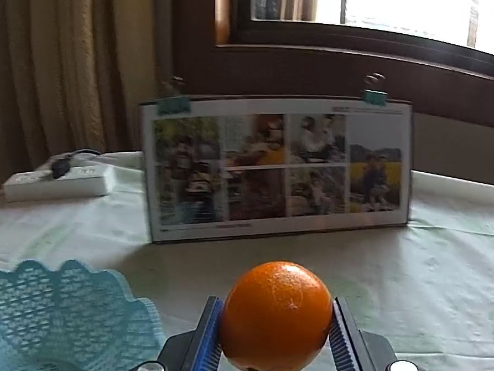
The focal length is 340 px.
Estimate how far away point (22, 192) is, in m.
0.400
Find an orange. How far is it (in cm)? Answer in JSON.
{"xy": [276, 320], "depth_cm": 9.6}
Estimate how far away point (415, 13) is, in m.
0.720
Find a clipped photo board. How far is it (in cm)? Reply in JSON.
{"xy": [278, 169], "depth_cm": 34.1}
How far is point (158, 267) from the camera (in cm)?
30.7
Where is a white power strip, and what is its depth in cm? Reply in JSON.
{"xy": [57, 183], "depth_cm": 40.4}
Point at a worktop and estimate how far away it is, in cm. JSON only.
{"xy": [472, 280], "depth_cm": 29.7}
